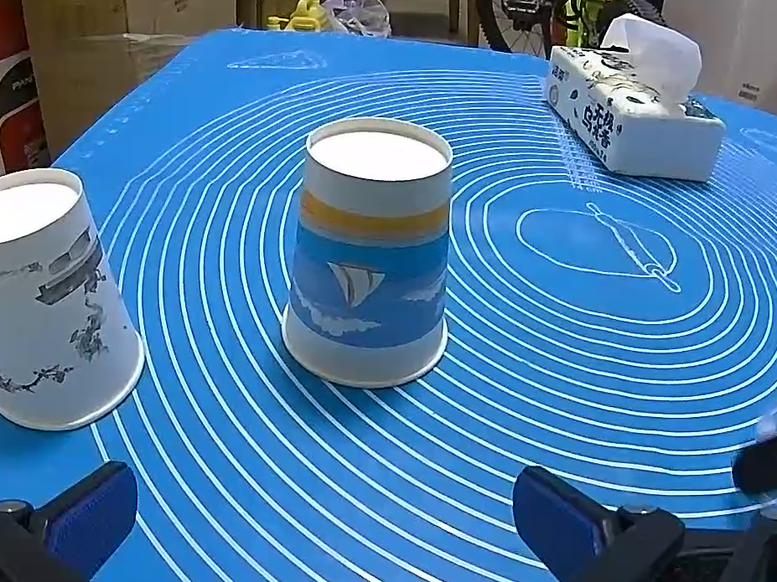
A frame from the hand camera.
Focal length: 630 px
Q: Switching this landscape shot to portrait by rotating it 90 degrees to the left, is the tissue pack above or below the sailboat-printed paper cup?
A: Above
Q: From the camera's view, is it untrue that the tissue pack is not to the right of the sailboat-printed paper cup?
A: Yes
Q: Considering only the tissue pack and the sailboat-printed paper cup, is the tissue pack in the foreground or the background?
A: The background
